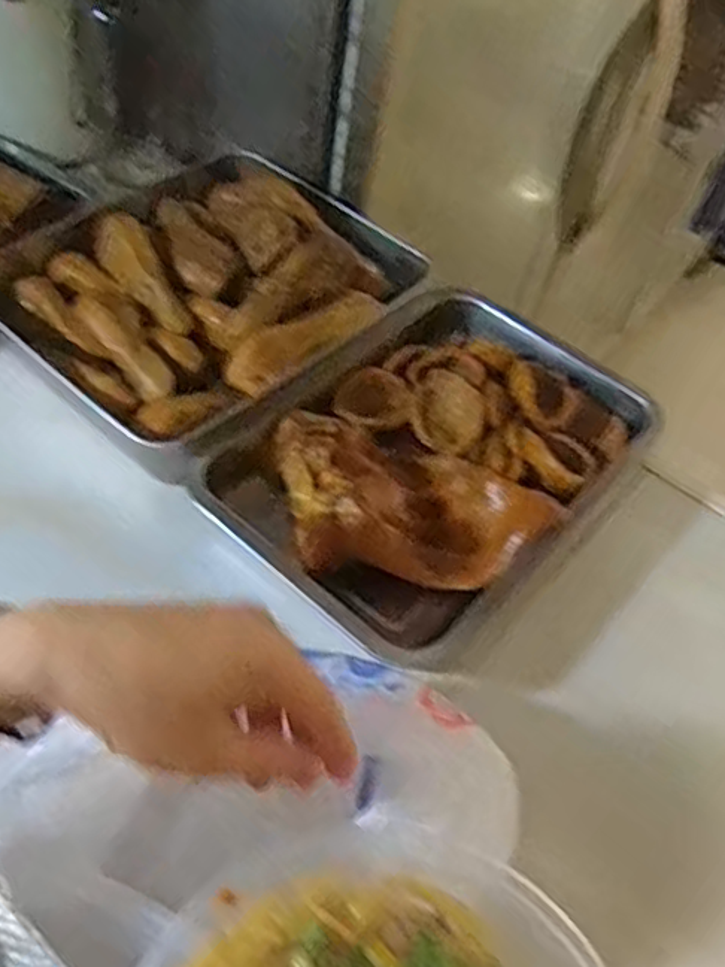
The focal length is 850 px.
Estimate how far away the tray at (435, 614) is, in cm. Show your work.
Opposite edges: (546, 332), (300, 596)
Real span ≈ 25.5 cm
Apparent span = √((546 - 300)² + (596 - 332)²) = 361 px
Depth = focal length × real span / apparent span = 850 × 25.5 / 361 = 60.0 cm
